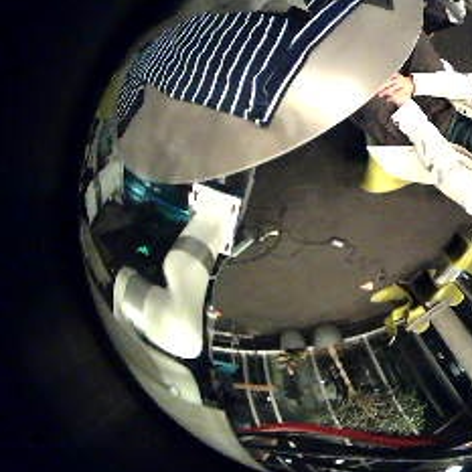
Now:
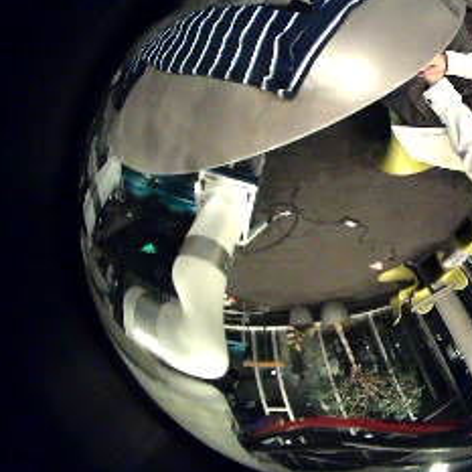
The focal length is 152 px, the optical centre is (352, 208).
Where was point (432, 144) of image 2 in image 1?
[404, 161]
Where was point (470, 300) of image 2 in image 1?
[468, 316]
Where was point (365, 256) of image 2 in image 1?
[355, 276]
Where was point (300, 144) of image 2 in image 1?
[284, 166]
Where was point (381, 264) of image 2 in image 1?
[372, 284]
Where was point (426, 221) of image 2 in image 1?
[414, 238]
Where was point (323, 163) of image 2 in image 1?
[308, 184]
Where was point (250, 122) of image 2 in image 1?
[235, 144]
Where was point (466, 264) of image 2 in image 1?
[460, 279]
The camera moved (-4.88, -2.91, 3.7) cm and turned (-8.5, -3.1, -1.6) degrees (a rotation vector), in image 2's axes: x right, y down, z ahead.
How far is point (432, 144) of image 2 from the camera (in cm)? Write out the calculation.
Match in image 1: (404, 161)
Lens distortion: too large to triangulate
Depth by eye ≈ 48.4 cm
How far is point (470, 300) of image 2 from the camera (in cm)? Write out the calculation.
Match in image 1: (468, 316)
Lens distortion: too large to triangulate
Depth by eye ≈ 262.0 cm
